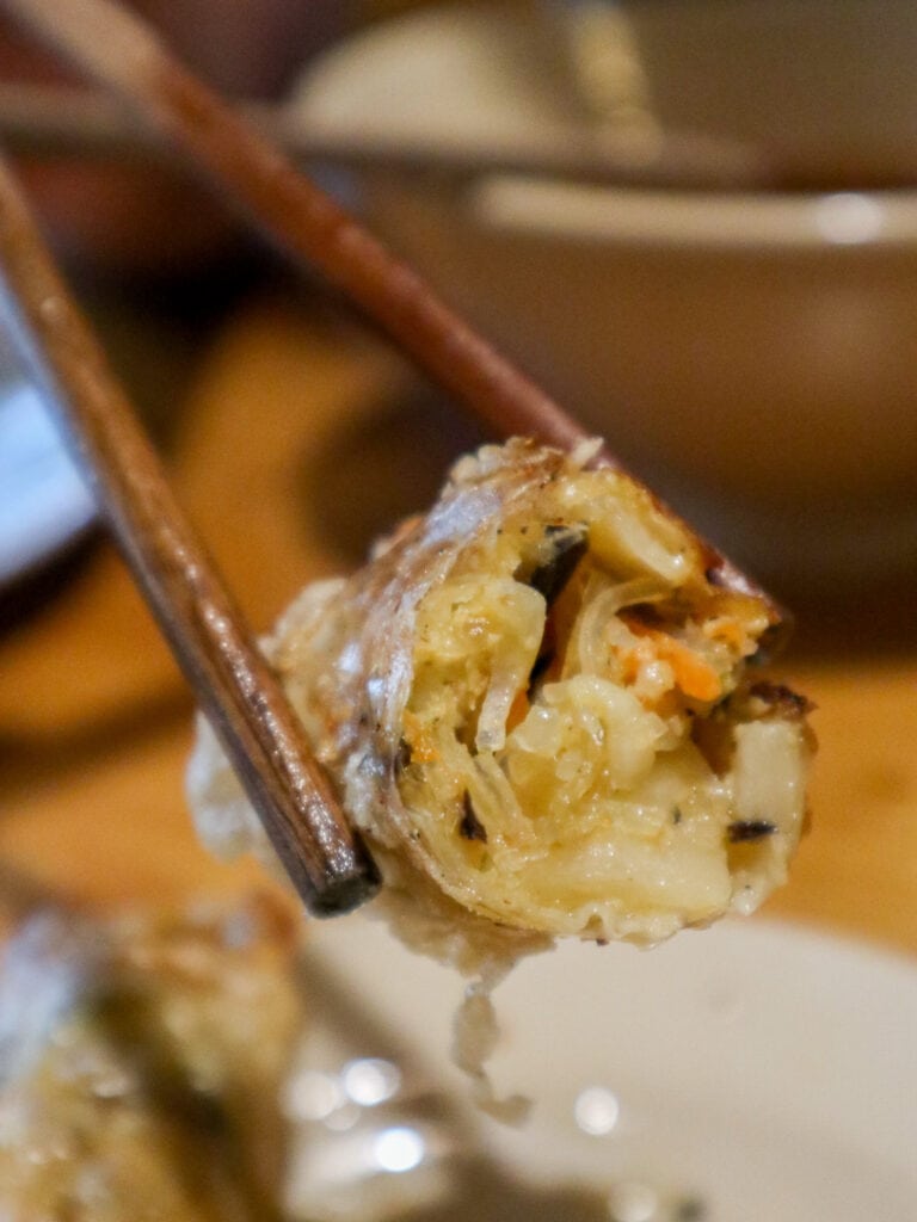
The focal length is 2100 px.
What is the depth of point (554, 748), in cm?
16.4
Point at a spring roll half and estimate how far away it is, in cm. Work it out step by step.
Location: (542, 713)
Endpoints: (277, 629), (801, 806)
Span in pixels = √((801 - 277)² + (806 - 629)²) = 553 px
True span ≈ 4.4 cm
Distance = focal length × true span / span in pixels = 2100 × 4.4 / 553 = 16.7 cm
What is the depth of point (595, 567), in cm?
16.9
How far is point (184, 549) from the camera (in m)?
0.19
